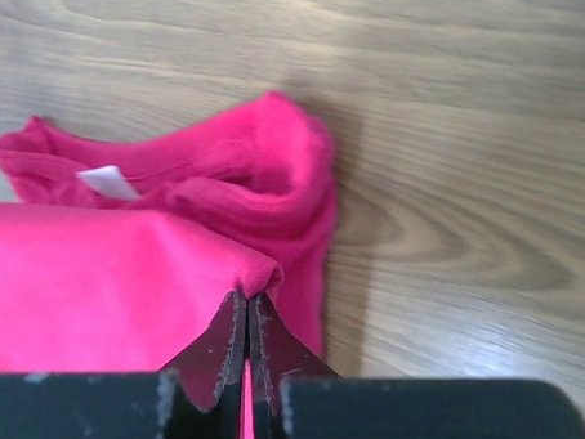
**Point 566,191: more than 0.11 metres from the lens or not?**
Yes.

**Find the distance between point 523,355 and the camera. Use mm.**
158

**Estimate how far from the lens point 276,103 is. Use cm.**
18.4

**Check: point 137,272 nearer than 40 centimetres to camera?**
Yes.

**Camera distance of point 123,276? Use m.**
0.192

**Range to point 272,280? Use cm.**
16.0

